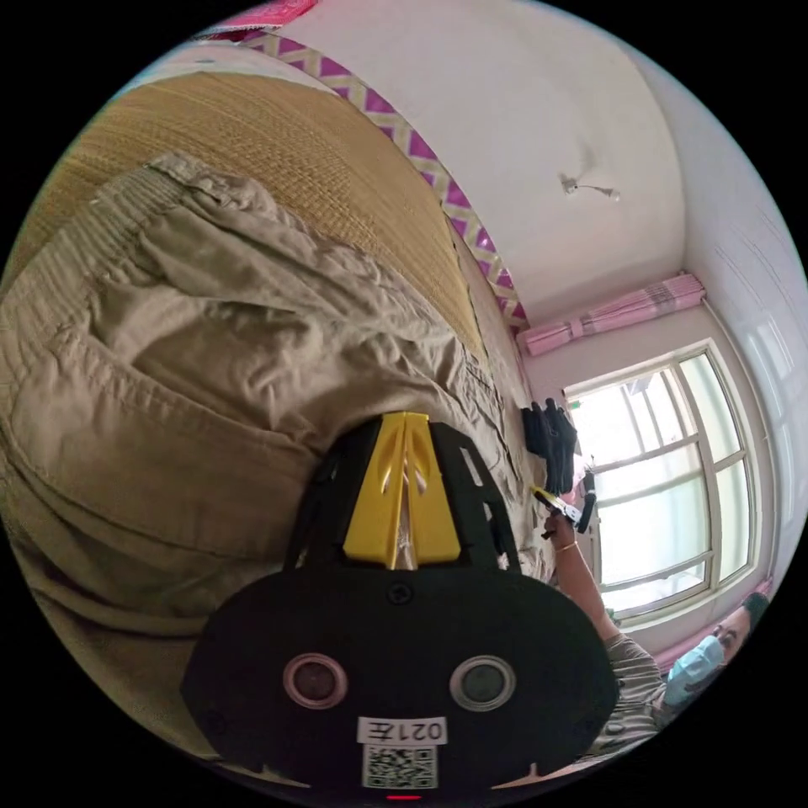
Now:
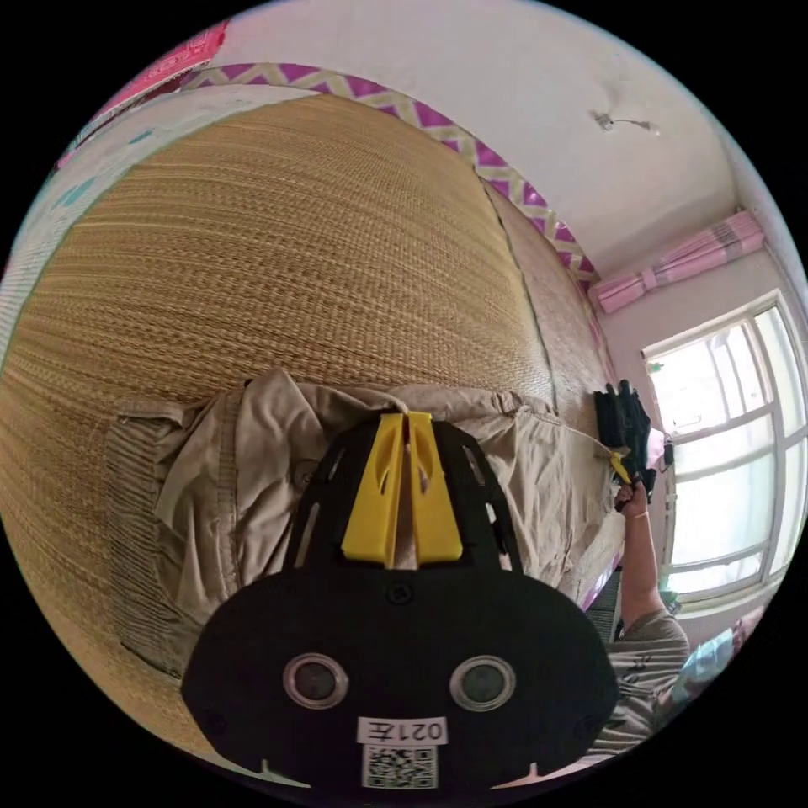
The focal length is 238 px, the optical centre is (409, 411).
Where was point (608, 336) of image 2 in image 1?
[530, 375]
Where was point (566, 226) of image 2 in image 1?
[508, 274]
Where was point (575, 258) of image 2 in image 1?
[510, 304]
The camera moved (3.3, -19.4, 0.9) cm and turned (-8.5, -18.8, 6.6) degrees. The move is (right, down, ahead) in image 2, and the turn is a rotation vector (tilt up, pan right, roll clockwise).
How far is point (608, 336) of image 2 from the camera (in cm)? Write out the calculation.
Same point in image 1: (530, 375)
Lens distortion: too large to triangulate
Depth ~ 204.9 cm
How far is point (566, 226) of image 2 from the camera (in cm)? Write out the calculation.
Same point in image 1: (508, 274)
Lens distortion: too large to triangulate
Depth ~ 156.5 cm
